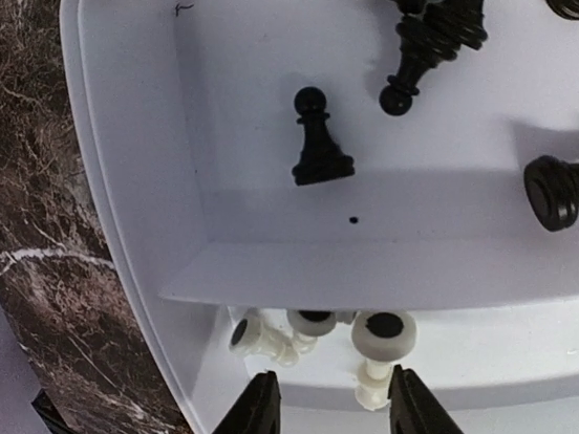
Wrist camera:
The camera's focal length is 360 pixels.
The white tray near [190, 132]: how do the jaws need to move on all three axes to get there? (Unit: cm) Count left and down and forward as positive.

(4.4, -6.3, 3.8)

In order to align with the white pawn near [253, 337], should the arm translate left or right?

left

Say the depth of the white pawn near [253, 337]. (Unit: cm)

11.1

